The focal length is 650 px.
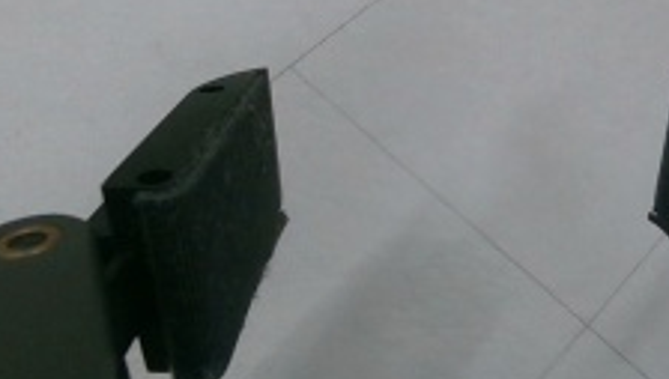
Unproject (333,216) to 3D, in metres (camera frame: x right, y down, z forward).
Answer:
(0.000, 0.006, 0.145)

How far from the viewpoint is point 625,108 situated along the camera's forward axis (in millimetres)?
146

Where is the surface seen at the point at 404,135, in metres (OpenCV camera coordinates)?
(0.017, -0.013, 0.151)

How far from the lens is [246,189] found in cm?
10.0

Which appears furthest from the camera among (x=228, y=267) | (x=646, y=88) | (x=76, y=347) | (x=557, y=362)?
(x=646, y=88)

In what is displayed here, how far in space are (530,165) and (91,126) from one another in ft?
0.34

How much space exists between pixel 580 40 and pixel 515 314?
2.89 inches

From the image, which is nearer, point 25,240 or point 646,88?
point 25,240

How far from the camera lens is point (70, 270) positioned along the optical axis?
7.6 cm

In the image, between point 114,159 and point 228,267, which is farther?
point 114,159

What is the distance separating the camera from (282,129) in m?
0.16

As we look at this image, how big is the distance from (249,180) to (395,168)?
5.4cm

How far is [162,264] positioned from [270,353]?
5.7cm

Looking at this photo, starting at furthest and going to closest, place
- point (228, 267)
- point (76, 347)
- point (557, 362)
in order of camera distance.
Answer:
point (557, 362) → point (228, 267) → point (76, 347)

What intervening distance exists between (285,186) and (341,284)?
0.03 m

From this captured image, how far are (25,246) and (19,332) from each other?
0.02 metres

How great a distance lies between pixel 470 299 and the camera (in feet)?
0.43

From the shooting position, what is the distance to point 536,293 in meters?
0.13

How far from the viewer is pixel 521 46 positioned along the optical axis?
0.517ft

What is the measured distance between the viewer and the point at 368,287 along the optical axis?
0.14 m

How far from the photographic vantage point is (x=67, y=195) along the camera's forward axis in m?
0.16

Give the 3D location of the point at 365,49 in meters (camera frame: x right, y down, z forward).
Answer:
(0.008, -0.035, 0.164)

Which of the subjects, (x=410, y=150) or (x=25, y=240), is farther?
(x=410, y=150)
